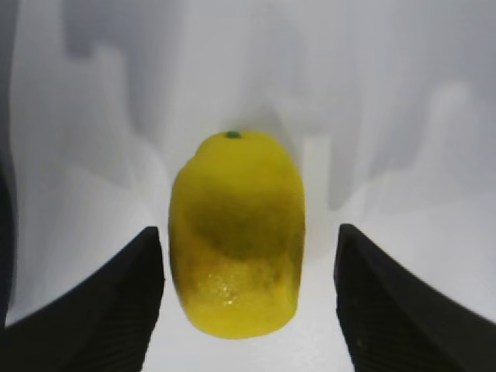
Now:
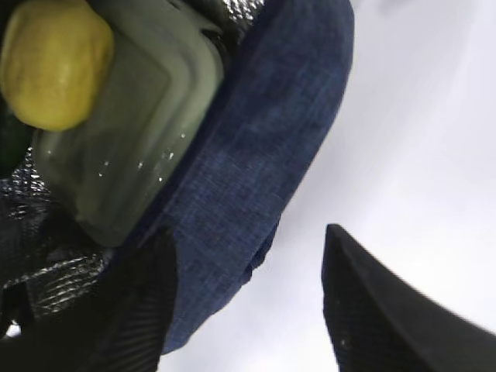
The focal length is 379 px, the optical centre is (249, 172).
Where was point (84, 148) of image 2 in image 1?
out of view
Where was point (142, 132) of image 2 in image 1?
out of view
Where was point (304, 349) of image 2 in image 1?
out of view
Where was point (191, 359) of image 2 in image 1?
out of view
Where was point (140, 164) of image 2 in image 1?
out of view
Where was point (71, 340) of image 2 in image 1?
on the gripper
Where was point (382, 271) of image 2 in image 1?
on the gripper
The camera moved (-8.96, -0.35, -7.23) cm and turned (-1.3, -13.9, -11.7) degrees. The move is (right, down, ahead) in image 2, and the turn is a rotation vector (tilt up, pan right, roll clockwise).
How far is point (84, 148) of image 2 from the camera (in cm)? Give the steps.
In image 1: out of view, so can't triangulate
Depth ≈ 23.4 cm
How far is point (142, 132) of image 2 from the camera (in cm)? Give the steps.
In image 1: out of view, so can't triangulate
Depth ≈ 21.3 cm
